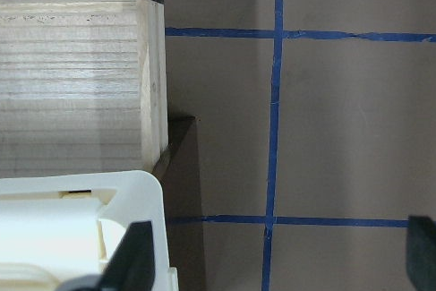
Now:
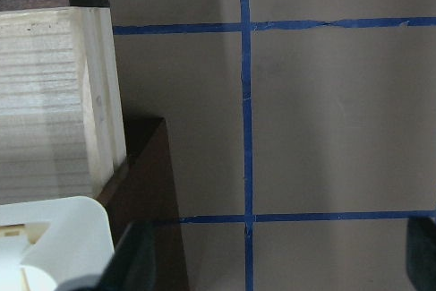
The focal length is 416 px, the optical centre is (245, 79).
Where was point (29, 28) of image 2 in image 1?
[88, 18]
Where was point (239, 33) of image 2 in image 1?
[272, 40]
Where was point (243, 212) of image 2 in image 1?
[264, 213]
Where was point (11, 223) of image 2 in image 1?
[78, 189]
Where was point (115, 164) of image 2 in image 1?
[161, 149]
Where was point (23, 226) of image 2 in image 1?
[90, 191]
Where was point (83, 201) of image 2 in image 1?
[143, 175]
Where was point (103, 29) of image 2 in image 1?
[159, 23]
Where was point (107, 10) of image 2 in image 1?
[162, 6]
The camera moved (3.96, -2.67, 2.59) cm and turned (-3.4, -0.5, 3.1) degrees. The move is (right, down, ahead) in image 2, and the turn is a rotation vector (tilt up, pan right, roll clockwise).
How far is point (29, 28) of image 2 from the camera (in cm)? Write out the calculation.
In image 1: (88, 18)
Lens distortion: small
With the camera's turn undone = (88, 18) rotated by (3.4, 0.5, -3.1) degrees = (87, 1)
Shift in x = 87 - 29 = 58 px
Pixels from centre = 87 - 245 = -158 px
Depth = (focal length * move right - pixels from centre * move ahead) / shift = (416 * 3.96 - (-158) * 2.59) / 58 = (1647.36 - (-409.22)) / 58 = 2056.58 / 58 = 35.5 cm
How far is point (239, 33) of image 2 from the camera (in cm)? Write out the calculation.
In image 1: (272, 40)
Lens distortion: small
With the camera's turn undone = (272, 40) rotated by (3.4, 0.5, -3.1) degrees = (273, 13)
Shift in x = 273 - 239 = 34 px
Pixels from centre = 273 - 245 = 28 px
Depth = (focal length * move right - pixels from centre * move ahead) / shift = (416 * 3.96 - 28 * 2.59) / 34 = (1647.36 - 72.52) / 34 = 1574.84 / 34 = 46.3 cm
